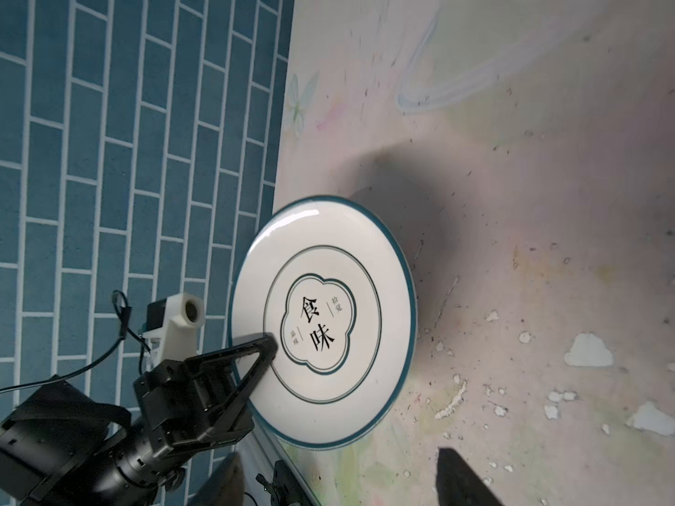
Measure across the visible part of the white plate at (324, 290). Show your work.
Actual span: about 17.4 cm
Edge pixels: (286, 206), (362, 434)
Span in the image = sqrt((362 - 286)^2 + (434 - 206)^2) = 240 px
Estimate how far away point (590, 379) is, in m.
0.165
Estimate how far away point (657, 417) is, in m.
0.144
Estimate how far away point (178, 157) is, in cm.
51.0
